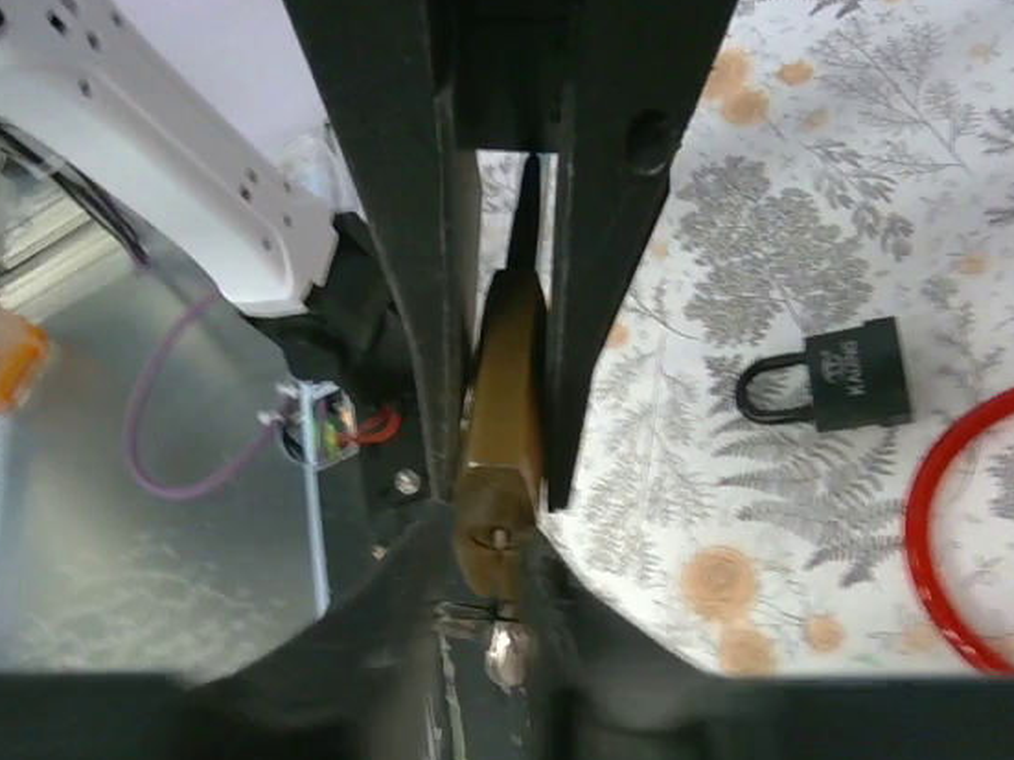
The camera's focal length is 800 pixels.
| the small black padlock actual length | 8.6 cm |
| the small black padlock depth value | 41.7 cm |
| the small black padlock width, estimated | 5.2 cm |
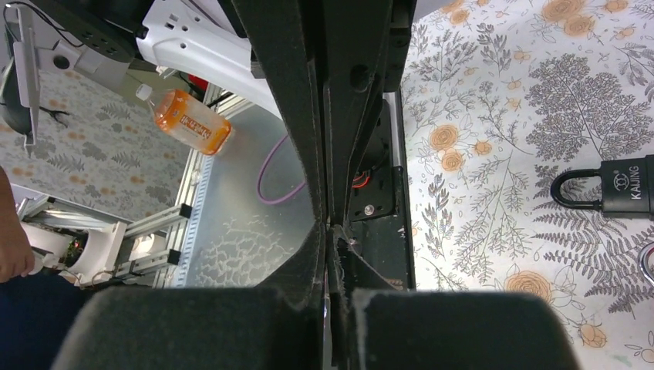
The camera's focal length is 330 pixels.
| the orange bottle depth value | 70.0 cm |
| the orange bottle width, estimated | 9.3 cm |
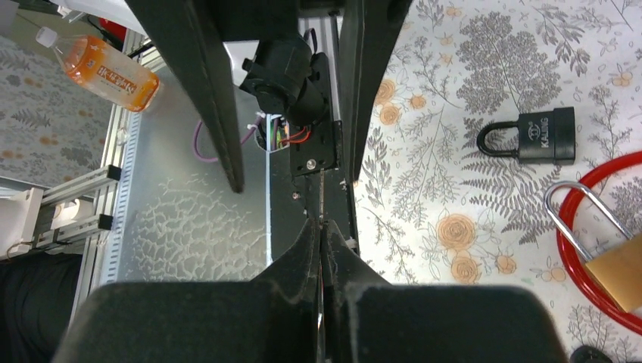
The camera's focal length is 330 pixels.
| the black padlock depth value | 32.4 cm |
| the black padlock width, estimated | 5.2 cm |
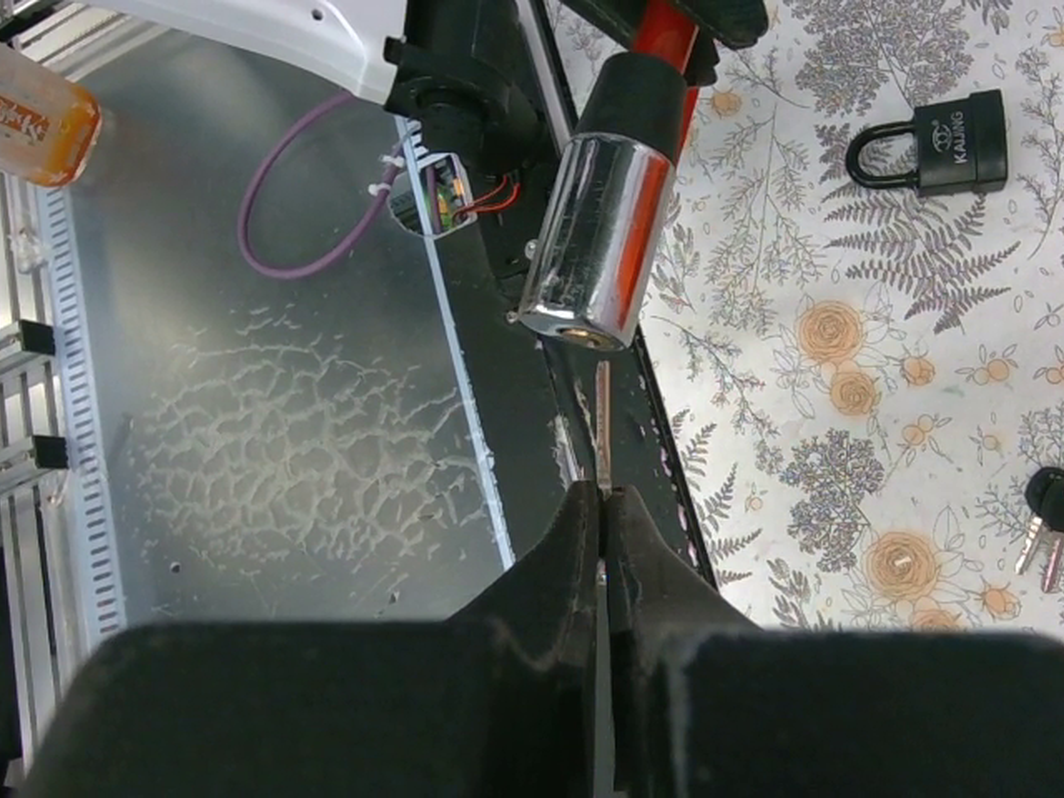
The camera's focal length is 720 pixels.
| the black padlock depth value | 41.7 cm |
